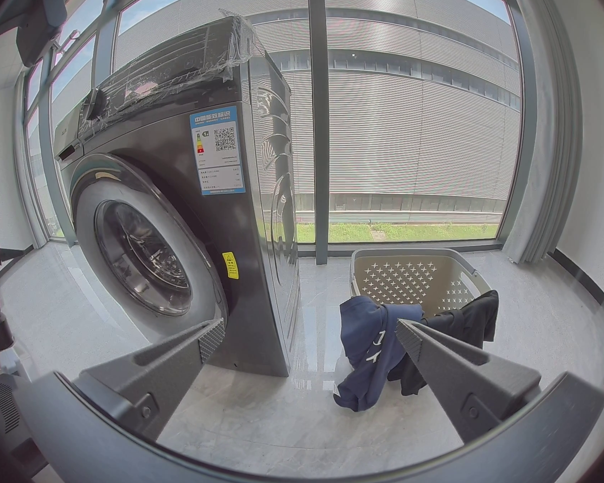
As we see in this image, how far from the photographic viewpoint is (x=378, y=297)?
25.20 inches

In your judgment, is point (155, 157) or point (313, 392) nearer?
point (155, 157)

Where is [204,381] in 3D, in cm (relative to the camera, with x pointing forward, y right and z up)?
(51.0, -33.4, -48.5)

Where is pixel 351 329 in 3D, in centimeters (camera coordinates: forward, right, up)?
(34.2, 9.6, -17.4)

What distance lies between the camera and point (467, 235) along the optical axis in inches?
43.58

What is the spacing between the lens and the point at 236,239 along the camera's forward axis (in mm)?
271

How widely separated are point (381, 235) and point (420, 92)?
884mm

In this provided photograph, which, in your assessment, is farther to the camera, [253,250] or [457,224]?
[457,224]

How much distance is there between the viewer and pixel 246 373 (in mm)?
552

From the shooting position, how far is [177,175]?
0.23m

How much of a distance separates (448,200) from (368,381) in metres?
1.17

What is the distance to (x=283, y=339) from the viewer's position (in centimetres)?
44.5

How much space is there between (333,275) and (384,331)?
664 millimetres

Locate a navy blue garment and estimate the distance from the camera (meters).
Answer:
[369,348], 0.344 meters

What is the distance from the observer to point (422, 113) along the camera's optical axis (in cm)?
75.3

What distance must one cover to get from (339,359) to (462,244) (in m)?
1.20

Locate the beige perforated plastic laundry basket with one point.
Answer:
(420, 276)

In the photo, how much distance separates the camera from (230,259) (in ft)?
0.95

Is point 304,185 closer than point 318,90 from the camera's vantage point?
No

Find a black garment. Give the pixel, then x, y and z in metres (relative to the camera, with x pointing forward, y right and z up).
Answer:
(463, 321), at (0.324, 0.365, -0.189)
